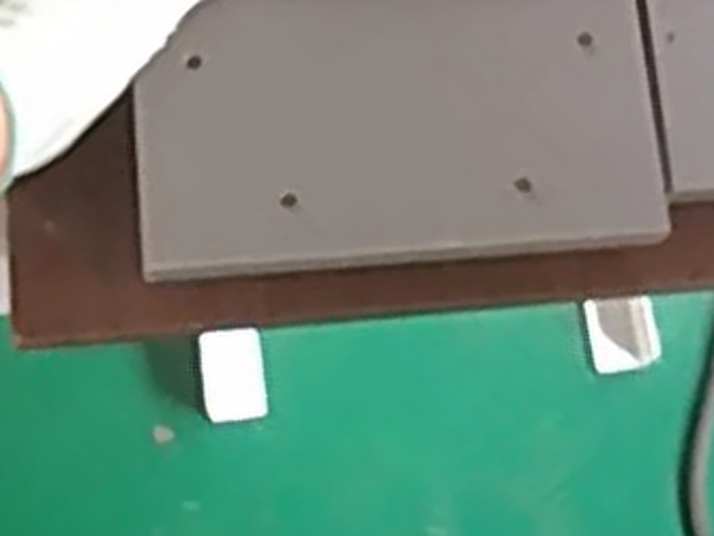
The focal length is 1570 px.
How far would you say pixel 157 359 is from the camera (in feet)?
4.74

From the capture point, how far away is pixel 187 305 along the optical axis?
674 mm

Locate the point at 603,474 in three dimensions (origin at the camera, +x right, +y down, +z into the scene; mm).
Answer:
(233, 195, 1475)

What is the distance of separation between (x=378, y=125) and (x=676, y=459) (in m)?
0.93

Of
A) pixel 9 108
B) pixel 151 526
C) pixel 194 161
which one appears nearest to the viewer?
pixel 9 108

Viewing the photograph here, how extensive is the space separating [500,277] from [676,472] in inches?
34.60

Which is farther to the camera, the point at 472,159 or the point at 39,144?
the point at 472,159

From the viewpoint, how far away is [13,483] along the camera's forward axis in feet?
4.74

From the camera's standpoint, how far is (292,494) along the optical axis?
1.43 m

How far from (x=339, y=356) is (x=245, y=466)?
13.1 centimetres

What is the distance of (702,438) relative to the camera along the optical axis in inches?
58.66

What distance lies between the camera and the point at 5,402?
145.0 cm

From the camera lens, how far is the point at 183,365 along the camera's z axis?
1.44 m

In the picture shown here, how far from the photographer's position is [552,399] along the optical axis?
4.849 ft

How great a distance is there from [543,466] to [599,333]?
0.14m

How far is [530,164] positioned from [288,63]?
0.11 metres

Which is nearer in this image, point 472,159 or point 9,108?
point 9,108

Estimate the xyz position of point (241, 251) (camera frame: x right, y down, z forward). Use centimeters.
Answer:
(-4.6, -0.6, 62.9)

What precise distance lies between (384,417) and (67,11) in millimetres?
904

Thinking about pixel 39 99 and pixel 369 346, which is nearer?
pixel 39 99

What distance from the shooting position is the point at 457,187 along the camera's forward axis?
641mm

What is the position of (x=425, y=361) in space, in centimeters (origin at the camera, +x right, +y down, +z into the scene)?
(6.4, 8.6, 145.4)

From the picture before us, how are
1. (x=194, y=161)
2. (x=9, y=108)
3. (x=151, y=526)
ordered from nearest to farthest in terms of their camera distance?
(x=9, y=108)
(x=194, y=161)
(x=151, y=526)
